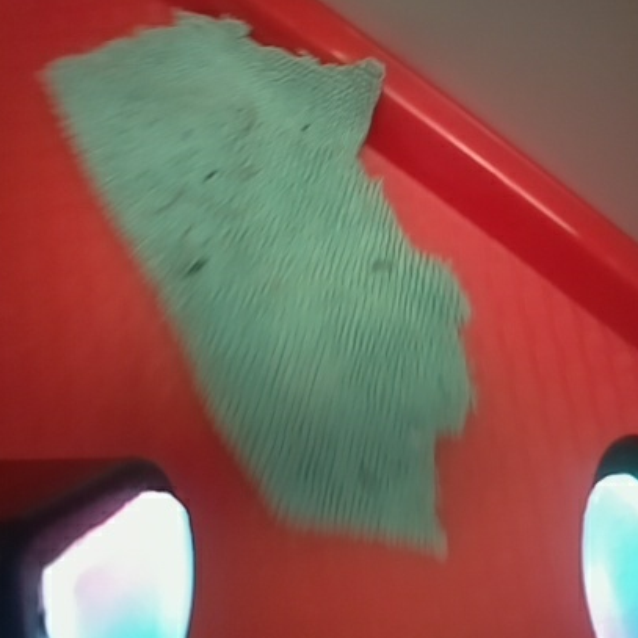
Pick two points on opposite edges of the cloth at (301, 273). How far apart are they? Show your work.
Physical size ~ 16.8 cm
Edge pixels: (184, 14), (428, 550)
Size in the image = sqrt((428 - 184)**2 + (550 - 14)**2) = 589 px
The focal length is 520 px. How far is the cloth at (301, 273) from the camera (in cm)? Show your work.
Depth = focal length * physical size / size in the image = 520 * 16.8 / 589 = 14.8 cm
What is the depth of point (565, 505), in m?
0.150
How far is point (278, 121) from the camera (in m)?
0.144
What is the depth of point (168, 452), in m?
0.132
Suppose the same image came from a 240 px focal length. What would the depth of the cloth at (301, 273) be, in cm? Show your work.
Depth = focal length * physical size / size in the image = 240 * 16.8 / 589 = 6.8 cm
